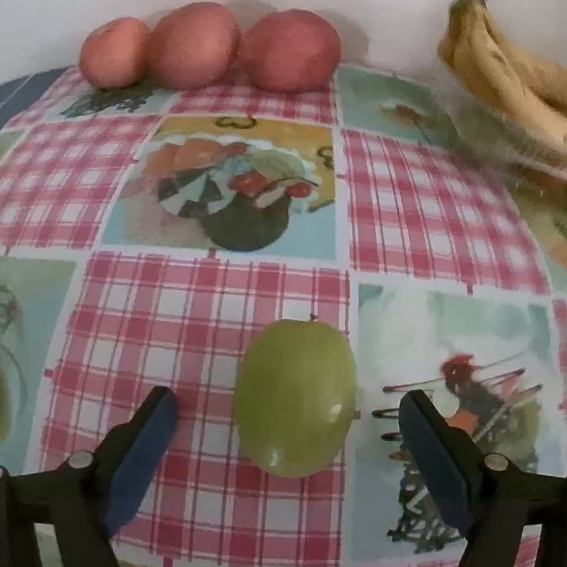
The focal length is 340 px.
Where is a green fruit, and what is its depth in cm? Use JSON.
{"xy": [295, 399], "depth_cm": 9.3}
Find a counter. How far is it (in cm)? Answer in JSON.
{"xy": [202, 308], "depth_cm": 14.0}
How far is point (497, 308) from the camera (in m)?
0.150
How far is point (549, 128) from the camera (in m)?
0.153
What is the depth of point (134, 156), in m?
0.181
